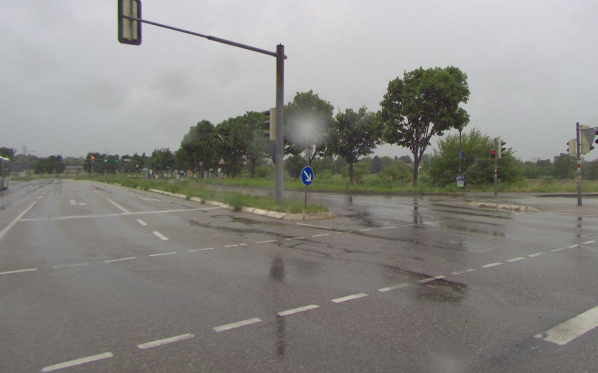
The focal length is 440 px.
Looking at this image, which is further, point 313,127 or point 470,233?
point 313,127

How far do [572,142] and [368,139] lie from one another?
2330 cm

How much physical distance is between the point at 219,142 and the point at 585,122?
56.4m

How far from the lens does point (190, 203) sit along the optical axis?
1927 cm

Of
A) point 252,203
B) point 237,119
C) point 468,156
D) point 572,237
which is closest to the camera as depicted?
point 572,237

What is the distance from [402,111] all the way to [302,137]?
52.0 ft

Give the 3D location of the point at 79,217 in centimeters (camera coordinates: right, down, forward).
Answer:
(-705, 94, 1473)

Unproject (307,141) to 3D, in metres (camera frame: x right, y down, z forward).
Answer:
(0.99, -5.03, 51.10)

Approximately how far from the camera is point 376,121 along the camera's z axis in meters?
39.9

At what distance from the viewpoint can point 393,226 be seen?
10.9m

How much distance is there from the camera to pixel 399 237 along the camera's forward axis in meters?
9.32

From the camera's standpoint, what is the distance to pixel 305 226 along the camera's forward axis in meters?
11.3

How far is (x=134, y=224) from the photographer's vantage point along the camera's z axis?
40.3 feet

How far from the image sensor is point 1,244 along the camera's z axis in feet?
31.0

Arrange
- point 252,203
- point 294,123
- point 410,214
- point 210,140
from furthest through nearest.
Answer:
point 210,140
point 294,123
point 252,203
point 410,214

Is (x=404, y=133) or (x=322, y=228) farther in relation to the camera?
(x=404, y=133)

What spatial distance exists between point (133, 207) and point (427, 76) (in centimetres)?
2439

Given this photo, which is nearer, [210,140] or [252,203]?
[252,203]

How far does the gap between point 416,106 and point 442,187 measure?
6469 millimetres

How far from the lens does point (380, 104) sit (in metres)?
34.7

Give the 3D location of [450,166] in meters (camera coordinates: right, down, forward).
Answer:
(13.89, -1.74, 39.65)

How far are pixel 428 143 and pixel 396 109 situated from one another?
12.0 feet

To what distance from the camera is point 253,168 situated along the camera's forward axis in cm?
6450
